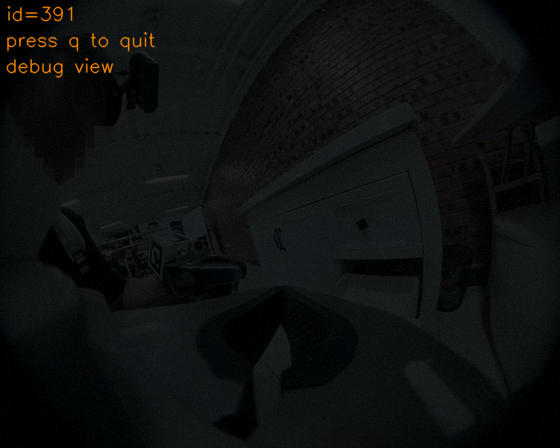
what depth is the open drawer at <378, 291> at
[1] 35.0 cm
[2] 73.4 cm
1
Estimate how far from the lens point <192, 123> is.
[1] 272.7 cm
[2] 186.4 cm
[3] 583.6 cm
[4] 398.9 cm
2
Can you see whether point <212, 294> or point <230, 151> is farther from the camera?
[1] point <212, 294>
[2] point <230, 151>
2
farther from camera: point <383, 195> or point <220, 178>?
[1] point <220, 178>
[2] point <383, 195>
1
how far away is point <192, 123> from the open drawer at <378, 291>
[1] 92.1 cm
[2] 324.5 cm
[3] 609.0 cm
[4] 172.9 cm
2
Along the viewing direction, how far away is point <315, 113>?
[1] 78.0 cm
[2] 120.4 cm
1
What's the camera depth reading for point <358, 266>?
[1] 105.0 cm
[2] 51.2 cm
2
